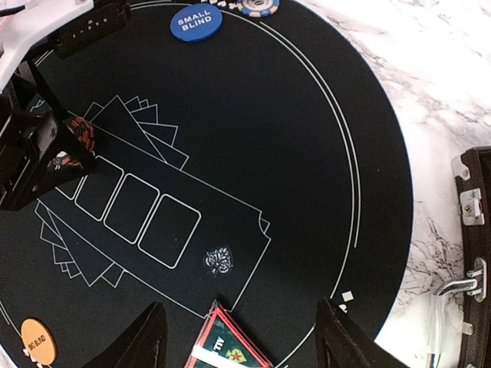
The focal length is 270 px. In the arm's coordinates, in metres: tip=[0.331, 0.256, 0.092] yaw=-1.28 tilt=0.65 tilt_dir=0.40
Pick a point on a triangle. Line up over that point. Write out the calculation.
Triangle: pixel (222, 344)
Where the gripper would land: (251, 280)
Error right in the picture ≈ -0.019 m
Error up in the picture ≈ -0.046 m
Picture right, in the arm's axes = (cos(yaw), sin(yaw)) = (cos(-1.28), sin(-1.28)) = (0.287, -0.958)
Picture up, in the arm's axes = (-sin(yaw), cos(yaw)) = (0.958, 0.287)
Move = error right × picture right + error up × picture up = -0.019 × (0.287, -0.958) + (-0.046) × (0.958, 0.287) = (-0.050, 0.005) m
Goal = tip + move = (0.331, 0.256) + (-0.050, 0.005) = (0.281, 0.261) m
Length of the move = √((-0.050)² + 0.005²) = 0.050 m
Lined up before the move (within 0.02 m)? 0.050 ≥ 0.02, so no
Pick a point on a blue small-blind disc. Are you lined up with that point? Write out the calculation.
Blue small-blind disc: pixel (195, 23)
Where the gripper would land: (251, 280)
Error right in the picture ≈ -0.044 m
Error up in the picture ≈ 0.216 m
Picture right, in the arm's axes = (cos(yaw), sin(yaw)) = (cos(-1.28), sin(-1.28)) = (0.287, -0.958)
Picture up, in the arm's axes = (-sin(yaw), cos(yaw)) = (0.958, 0.287)
Move = error right × picture right + error up × picture up = -0.044 × (0.287, -0.958) + 0.216 × (0.958, 0.287) = (0.194, 0.104) m
Goal = tip + move = (0.331, 0.256) + (0.194, 0.104) = (0.525, 0.360) m
Length of the move = √(0.194² + 0.104²) = 0.220 m
Lined up (within 0.02 m)? 0.220 ≥ 0.02, so no
